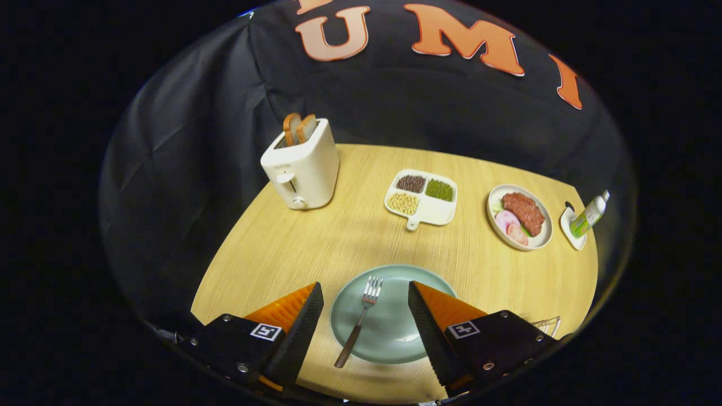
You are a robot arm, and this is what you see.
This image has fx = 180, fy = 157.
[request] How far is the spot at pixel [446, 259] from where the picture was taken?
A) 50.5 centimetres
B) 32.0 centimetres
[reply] B)
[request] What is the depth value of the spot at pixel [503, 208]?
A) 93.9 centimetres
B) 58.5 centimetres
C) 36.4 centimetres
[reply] C)
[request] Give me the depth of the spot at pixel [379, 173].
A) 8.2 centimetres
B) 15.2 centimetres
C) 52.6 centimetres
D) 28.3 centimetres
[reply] C)
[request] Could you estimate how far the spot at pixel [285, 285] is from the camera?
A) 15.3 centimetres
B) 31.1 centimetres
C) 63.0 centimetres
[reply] B)
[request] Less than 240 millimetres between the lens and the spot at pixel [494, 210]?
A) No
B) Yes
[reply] A)
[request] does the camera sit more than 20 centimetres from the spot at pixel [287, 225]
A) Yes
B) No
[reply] A)
